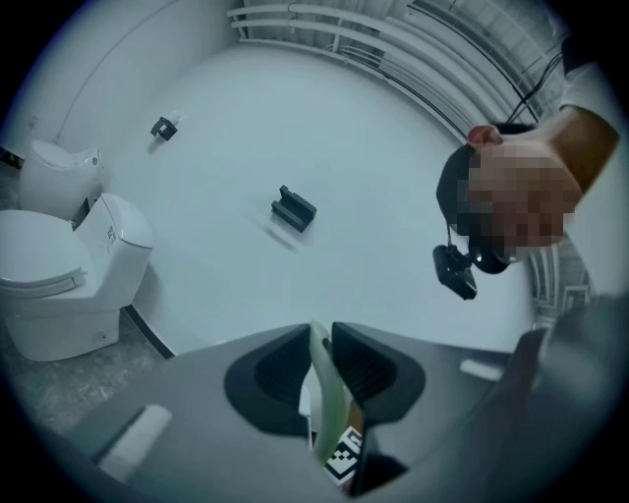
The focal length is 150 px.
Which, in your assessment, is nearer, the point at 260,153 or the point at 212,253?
the point at 212,253

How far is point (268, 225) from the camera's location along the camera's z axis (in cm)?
62.4

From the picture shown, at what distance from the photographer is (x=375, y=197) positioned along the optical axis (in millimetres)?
691

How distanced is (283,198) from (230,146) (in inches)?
18.02

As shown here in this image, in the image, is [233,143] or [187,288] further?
[233,143]

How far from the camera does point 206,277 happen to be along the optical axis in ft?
1.864

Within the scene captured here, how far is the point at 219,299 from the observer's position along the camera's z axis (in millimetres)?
567

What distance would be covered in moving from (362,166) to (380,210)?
25.8 centimetres

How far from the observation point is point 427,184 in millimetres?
746

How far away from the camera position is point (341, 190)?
26.55 inches

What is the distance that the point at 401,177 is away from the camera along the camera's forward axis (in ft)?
2.378

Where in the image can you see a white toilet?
(59, 285)

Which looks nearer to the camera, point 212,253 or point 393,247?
point 212,253

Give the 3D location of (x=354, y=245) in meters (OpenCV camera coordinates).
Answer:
(0.170, -0.024, 0.656)

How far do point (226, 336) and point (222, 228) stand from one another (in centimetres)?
49.1

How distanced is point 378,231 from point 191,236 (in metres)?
0.896

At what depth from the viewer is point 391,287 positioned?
25.89 inches

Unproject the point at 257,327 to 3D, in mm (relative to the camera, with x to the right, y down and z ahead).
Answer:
(-254, 335, 574)
